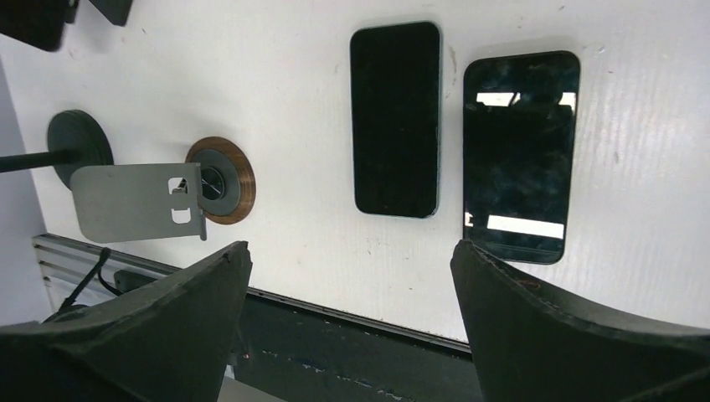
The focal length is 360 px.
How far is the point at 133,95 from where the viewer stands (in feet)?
1.335

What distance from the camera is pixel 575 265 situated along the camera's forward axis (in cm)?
26.3

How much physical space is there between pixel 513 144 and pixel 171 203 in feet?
0.928

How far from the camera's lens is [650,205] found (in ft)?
0.771

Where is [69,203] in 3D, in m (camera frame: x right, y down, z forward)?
(-0.416, -0.001, 0.519)

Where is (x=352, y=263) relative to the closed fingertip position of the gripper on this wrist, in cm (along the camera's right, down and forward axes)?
(-0.1, 3.8, 19.4)

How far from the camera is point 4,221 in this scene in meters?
0.565

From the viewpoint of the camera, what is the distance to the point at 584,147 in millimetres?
242

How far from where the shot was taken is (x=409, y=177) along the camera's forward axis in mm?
290

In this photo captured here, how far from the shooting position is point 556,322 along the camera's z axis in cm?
7.3

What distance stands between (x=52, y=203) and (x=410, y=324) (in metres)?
0.557

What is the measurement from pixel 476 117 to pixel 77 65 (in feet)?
1.537

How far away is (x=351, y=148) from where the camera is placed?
0.313 meters

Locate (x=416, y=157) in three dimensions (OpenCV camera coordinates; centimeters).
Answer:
(4.8, -3.7, 28.3)

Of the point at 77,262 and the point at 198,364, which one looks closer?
the point at 198,364

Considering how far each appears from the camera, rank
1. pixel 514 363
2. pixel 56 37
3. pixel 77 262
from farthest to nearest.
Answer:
pixel 77 262
pixel 56 37
pixel 514 363

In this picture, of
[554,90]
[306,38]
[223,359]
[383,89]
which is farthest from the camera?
[306,38]

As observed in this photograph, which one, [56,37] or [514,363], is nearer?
[514,363]

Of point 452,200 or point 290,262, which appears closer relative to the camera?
point 452,200

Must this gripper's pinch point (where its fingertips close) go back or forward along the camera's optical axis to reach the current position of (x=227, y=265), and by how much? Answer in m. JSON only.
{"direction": "back", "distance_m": 0.028}

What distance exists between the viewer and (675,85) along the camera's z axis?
0.704 ft

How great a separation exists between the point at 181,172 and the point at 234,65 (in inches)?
4.50

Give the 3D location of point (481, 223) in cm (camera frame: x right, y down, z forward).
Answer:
(9.7, 1.4, 27.8)

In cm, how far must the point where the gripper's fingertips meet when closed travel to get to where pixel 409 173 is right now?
15.2

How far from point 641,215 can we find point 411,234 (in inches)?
6.34

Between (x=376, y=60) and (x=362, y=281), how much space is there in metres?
0.196

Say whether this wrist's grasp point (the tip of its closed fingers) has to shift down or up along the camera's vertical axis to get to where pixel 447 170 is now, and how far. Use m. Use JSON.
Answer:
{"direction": "up", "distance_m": 0.045}
